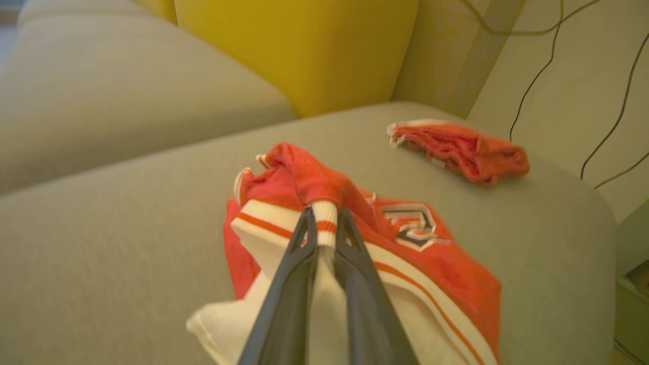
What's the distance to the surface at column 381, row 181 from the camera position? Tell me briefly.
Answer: Roughly 33.2 cm from the viewpoint.
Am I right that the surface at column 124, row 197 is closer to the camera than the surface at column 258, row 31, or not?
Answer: Yep
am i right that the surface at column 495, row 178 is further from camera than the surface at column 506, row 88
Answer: Nope
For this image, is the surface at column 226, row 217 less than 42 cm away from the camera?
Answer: Yep
